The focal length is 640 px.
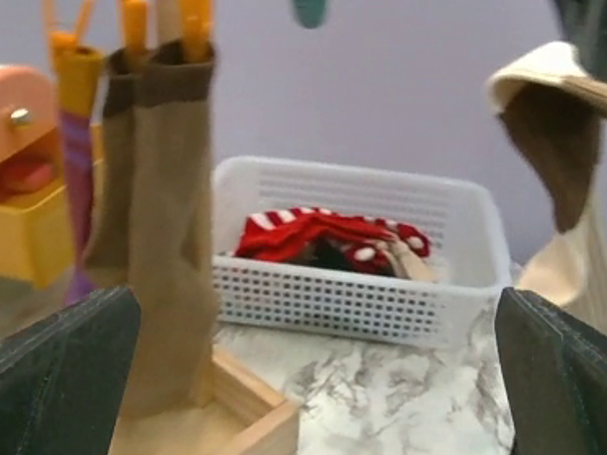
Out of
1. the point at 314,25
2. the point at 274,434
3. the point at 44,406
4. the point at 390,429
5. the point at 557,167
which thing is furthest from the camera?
the point at 390,429

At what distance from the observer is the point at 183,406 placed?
59.3 centimetres

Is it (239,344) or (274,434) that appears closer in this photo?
(274,434)

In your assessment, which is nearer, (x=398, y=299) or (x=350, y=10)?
(x=398, y=299)

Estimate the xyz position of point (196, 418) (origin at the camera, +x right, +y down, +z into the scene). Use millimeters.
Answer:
(-96, 172, 582)

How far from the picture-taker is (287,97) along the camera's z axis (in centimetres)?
93.7

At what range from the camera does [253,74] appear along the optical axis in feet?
3.10

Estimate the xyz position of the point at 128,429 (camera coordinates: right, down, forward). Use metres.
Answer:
(-0.152, 0.176, 0.565)

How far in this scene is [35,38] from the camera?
2.888 feet

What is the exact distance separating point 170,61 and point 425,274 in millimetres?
451

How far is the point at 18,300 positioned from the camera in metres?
0.70

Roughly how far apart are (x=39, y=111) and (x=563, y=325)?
2.192 feet

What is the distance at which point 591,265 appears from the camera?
30.1 cm

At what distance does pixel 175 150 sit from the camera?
405 mm

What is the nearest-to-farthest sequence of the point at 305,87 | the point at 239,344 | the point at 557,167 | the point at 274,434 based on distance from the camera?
the point at 557,167 → the point at 274,434 → the point at 239,344 → the point at 305,87

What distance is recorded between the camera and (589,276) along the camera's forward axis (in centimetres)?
30.2

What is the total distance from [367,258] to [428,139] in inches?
9.36

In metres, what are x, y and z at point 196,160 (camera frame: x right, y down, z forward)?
(-0.071, -0.045, 0.432)

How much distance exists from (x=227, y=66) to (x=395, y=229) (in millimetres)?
374

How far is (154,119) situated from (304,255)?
389 millimetres

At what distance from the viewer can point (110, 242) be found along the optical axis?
45.7 centimetres

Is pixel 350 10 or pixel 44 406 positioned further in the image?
pixel 350 10

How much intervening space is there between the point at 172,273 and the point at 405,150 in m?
0.51
